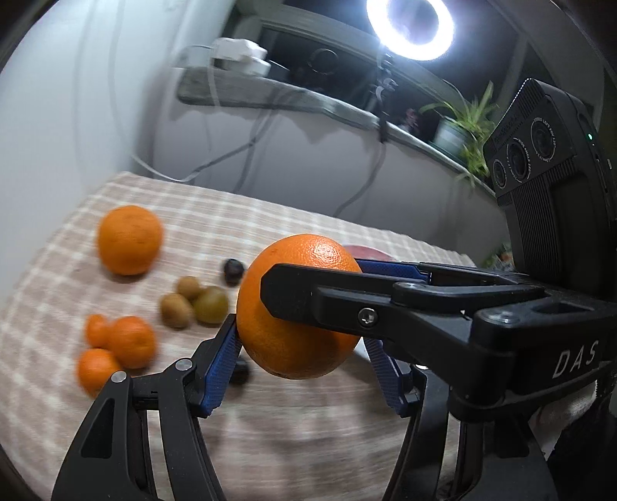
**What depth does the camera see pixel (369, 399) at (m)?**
0.175 m

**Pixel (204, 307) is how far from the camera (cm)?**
17.7 cm

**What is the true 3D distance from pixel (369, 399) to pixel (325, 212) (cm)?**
47.1 cm

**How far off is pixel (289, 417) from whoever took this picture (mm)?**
146 mm

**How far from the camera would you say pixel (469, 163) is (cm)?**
41.9 cm

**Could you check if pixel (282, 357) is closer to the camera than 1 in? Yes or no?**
No

